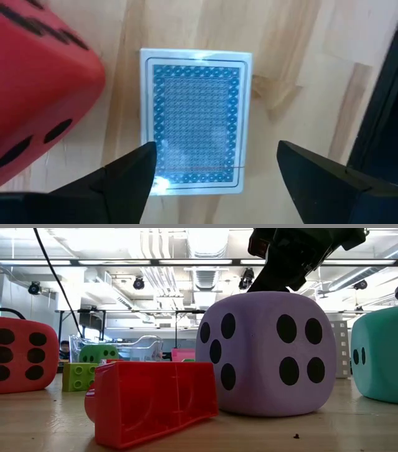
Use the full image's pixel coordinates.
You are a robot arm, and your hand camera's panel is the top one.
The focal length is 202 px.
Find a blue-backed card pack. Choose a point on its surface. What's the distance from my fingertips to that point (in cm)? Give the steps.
Where the fingertips would meet: at (219, 149), depth ~ 11.0 cm
Blue-backed card pack: at (196, 118), depth ~ 12.3 cm
Ahead = object depth - fingertip depth = 12.3 - 11.0 = 1.3 cm
Right of the fingertips ~ -1.3 cm
Down from the fingertips ~ -1.6 cm
Distance = sqrt(ahead**2 + right**2 + down**2) = sqrt(1.3**2 + (-1.3)**2 + (-1.6)**2) = 2.4 cm
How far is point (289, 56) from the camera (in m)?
0.142
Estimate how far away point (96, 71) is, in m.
0.100
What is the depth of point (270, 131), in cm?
15.1
